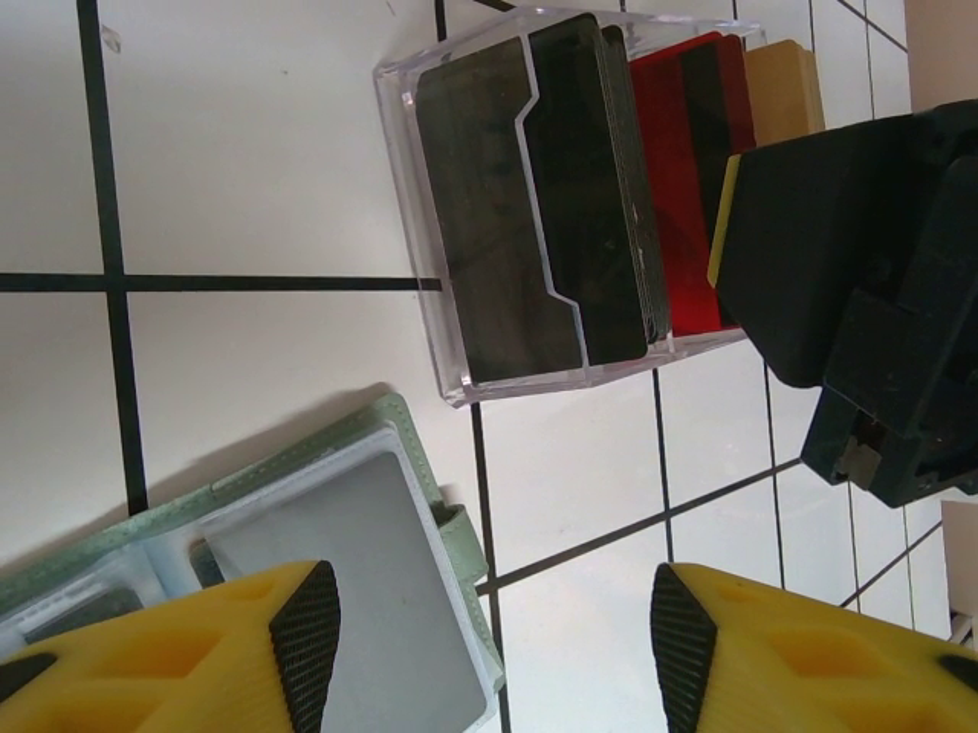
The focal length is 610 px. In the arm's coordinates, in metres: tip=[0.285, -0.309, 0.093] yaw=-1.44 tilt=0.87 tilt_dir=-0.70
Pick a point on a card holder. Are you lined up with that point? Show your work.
Card holder: pixel (535, 214)
Going straight down, the gripper lands at: (300, 527)
Offset right in the picture ≈ 0.053 m
Offset up in the picture ≈ 0.083 m
Picture right, in the arm's axes = (cos(yaw), sin(yaw)) = (cos(-1.44), sin(-1.44)) = (0.130, -0.991)
Picture up, in the arm's axes = (-sin(yaw), cos(yaw)) = (0.991, 0.130)
Move = offset right * picture right + offset up * picture up = 0.053 * (0.130, -0.991) + 0.083 * (0.991, 0.130) = (0.089, -0.042) m
Target = tip + move = (0.285, -0.309) + (0.089, -0.042) = (0.374, -0.351) m
Length of the move = sqrt(0.089^2 + (-0.042)^2) = 0.098 m
Lined up (within 0.02 m)? 0.098 >= 0.02, so no
